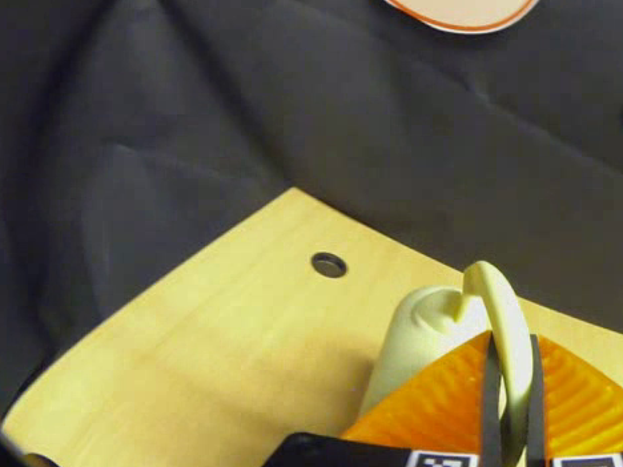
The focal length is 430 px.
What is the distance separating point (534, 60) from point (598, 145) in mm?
162

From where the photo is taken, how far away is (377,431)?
99 mm

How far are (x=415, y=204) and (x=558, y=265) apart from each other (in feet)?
0.87

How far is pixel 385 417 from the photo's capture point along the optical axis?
104 mm

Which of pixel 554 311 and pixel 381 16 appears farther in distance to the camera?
pixel 554 311

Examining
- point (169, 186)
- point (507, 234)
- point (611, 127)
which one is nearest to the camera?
point (611, 127)

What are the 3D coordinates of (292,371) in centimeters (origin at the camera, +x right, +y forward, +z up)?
(-4.0, 51.7, -19.2)

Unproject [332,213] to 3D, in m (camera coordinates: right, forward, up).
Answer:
(0.041, 0.828, 0.043)

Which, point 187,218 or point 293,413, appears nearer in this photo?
point 293,413

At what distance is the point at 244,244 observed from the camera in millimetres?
682

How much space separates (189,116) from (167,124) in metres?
0.05

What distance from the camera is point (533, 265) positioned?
0.64 m

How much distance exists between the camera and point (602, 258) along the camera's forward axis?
56.1cm

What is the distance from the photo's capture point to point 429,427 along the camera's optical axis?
9.6 centimetres

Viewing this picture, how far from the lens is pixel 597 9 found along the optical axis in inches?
14.05

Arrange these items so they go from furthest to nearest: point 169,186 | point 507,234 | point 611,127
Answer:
point 169,186 > point 507,234 > point 611,127

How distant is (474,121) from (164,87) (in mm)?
577

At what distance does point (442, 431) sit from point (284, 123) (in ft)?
2.24

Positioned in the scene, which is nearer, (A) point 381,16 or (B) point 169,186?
(A) point 381,16

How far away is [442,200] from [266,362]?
39.0 cm

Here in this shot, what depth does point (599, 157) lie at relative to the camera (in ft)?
1.52

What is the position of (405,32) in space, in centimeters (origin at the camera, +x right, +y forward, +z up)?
(10.9, 51.3, 30.8)

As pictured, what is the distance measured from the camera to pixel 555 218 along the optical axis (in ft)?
1.83
